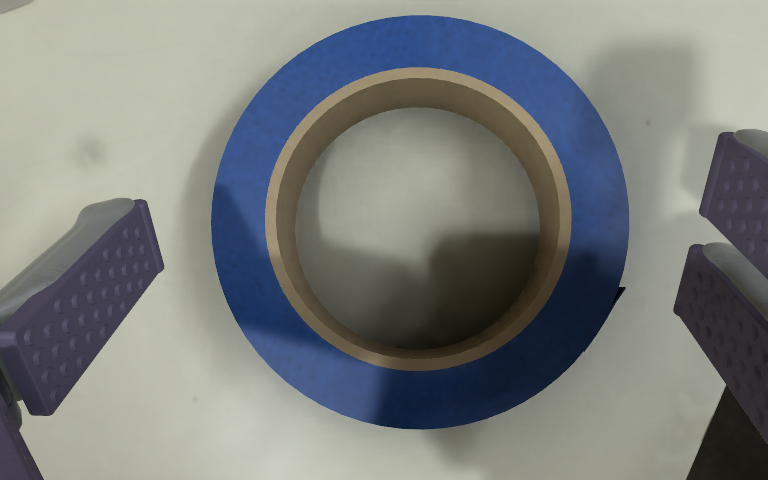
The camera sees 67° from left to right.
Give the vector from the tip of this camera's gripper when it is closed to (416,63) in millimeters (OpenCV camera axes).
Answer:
(1, -46, 28)

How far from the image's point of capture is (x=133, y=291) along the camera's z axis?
0.401 ft

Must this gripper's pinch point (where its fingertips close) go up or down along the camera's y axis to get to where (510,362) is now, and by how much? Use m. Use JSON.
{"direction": "down", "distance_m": 0.034}

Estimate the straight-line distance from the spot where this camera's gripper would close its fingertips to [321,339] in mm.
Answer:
44

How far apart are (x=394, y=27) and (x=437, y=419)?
107 millimetres

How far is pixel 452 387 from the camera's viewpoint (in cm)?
15.0

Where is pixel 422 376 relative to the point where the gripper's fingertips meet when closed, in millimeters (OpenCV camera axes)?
(2, 38, 20)

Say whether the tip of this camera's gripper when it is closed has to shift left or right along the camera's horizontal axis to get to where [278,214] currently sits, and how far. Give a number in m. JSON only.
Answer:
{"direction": "left", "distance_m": 0.037}

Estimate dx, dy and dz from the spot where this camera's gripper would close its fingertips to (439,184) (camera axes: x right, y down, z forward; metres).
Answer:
(0.010, -0.015, 0.050)

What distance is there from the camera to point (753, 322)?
105 millimetres

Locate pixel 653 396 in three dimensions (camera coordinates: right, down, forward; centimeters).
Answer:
(8.0, 4.6, 17.1)

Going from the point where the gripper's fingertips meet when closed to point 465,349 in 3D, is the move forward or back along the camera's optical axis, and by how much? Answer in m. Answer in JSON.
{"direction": "forward", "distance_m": 0.023}

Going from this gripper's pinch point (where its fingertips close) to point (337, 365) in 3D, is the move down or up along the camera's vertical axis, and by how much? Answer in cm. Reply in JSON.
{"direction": "down", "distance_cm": 3.5}

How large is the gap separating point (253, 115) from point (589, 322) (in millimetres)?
106

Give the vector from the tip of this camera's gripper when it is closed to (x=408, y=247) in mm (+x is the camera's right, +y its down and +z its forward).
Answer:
(0, 5, 49)

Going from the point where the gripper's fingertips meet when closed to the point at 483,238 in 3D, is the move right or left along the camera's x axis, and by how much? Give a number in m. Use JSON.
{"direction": "right", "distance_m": 0.023}

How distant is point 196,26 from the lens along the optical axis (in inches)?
7.47

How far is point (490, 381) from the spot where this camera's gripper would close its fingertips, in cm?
4.8

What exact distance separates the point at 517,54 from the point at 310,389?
106 millimetres

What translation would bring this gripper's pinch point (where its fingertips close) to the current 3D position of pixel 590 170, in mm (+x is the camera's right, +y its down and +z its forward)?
(47, -16, 23)
